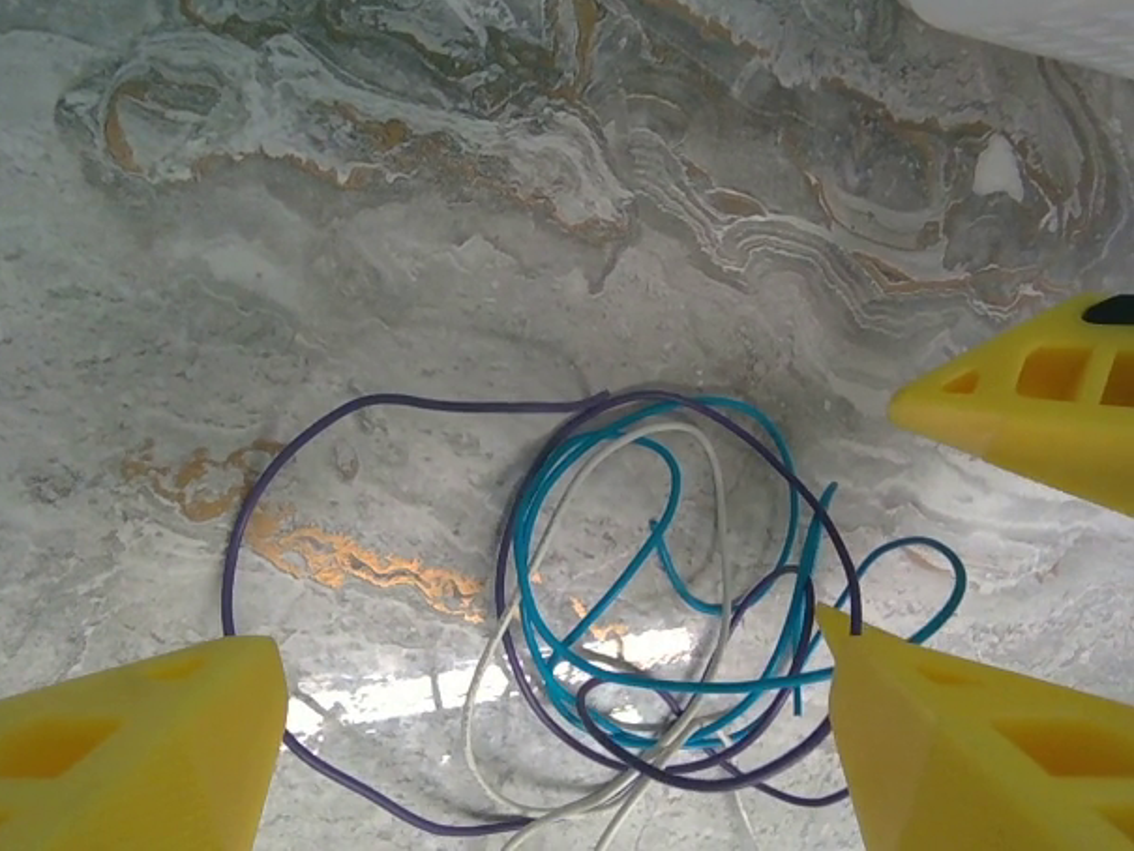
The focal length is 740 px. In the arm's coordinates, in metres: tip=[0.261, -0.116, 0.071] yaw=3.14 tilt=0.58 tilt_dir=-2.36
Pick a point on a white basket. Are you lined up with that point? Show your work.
White basket: pixel (1065, 6)
Where the gripper would land: (432, 562)
Gap right in the image: about 0.123 m
Gap up in the image: about 0.113 m
Image right, in the arm's axes = (cos(yaw), sin(yaw)) = (cos(3.14), sin(3.14)) = (-1.000, 0.002)
Image up, in the arm's axes = (-sin(yaw), cos(yaw)) = (-0.002, -1.000)
Move = gap right * image right + gap up * image up = 0.123 * (-1.000, 0.002) + 0.113 * (-0.002, -1.000) = (-0.123, -0.113) m
Target = tip + move = (0.261, -0.116) + (-0.123, -0.113) = (0.138, -0.229) m
Distance to move = sqrt((-0.123)^2 + (-0.113)^2) = 0.167 m
Lined up (within 0.02 m)? 0.167 >= 0.02, so no
